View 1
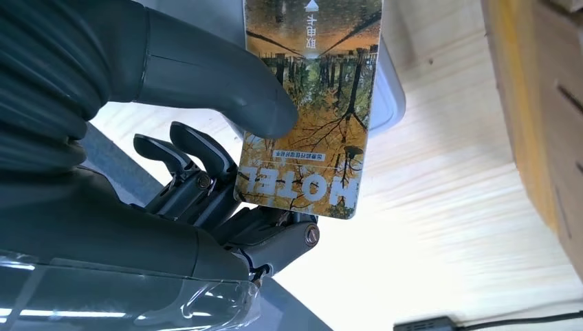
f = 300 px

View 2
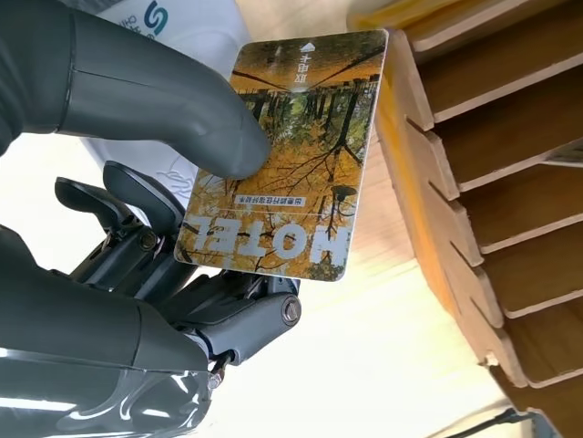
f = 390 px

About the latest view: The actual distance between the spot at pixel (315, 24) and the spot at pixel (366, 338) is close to 227 mm.
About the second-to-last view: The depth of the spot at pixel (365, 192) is 229 mm.
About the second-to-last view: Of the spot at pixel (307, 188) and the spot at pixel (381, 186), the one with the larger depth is the spot at pixel (381, 186).
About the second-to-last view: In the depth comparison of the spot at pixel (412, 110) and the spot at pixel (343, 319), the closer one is the spot at pixel (412, 110).
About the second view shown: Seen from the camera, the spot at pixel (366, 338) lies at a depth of 312 mm.
